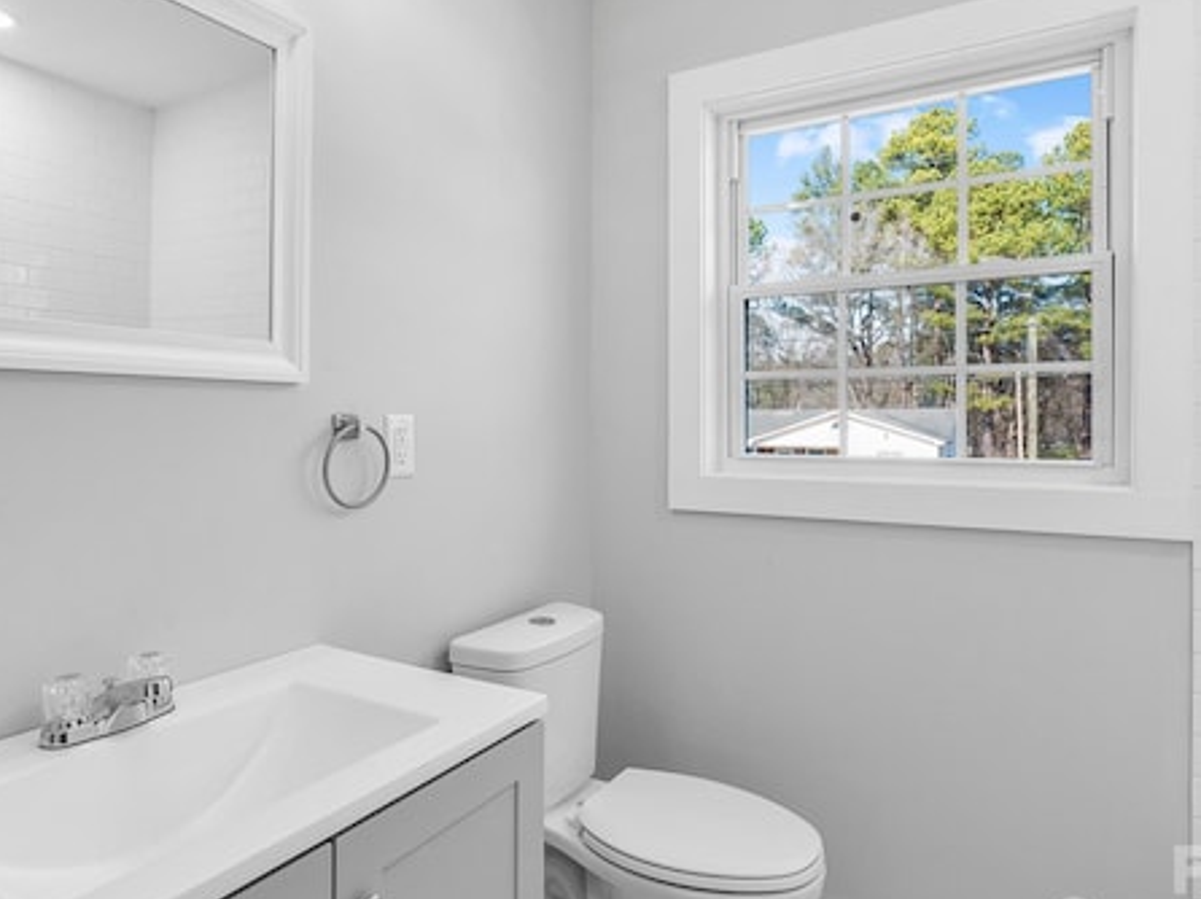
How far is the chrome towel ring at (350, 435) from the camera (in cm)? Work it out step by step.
Edge pixels: (355, 414), (355, 511)
Physical size ≈ 18.0 cm
Size in pixels = 511 - 414 = 97 px
Focal length ≈ 790 px
Depth = focal length · physical size / size in pixels = 790 · 18.0 / 97 = 146.6 cm
